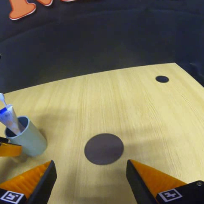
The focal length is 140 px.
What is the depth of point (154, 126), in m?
0.304
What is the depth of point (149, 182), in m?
0.093
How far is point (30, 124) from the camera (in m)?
0.302
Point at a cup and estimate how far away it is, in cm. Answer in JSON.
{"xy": [29, 139], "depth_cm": 30.0}
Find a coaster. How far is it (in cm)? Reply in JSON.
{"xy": [103, 148], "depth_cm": 30.0}
